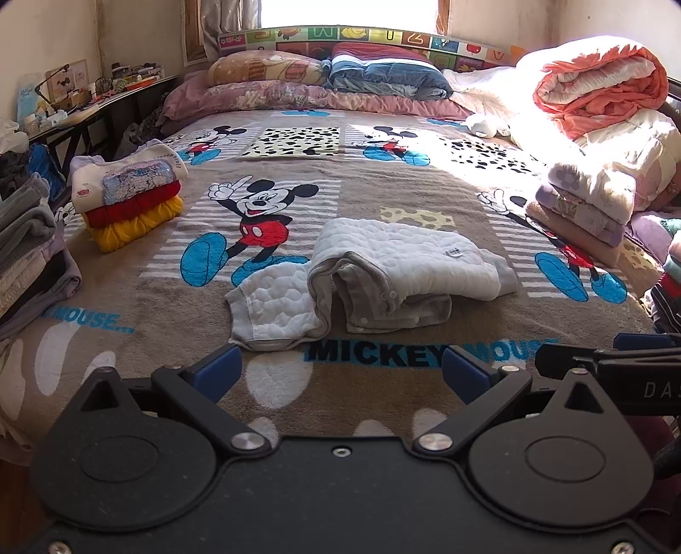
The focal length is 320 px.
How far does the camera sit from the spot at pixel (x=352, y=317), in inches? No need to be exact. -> about 15 in
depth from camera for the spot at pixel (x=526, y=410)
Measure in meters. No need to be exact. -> about 0.08 m
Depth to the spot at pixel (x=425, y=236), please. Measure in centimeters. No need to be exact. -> about 44 cm
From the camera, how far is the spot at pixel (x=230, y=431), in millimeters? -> about 62 mm
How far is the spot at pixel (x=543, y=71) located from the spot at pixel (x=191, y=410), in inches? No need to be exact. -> about 46 in
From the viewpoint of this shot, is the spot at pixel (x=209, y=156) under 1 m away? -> yes
